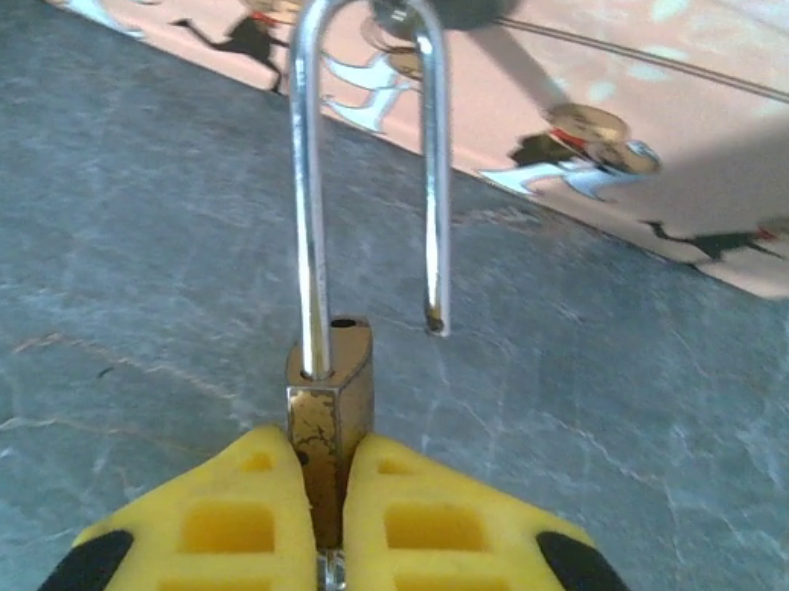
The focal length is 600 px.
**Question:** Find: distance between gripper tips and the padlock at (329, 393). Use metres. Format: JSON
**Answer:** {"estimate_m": 0.020}

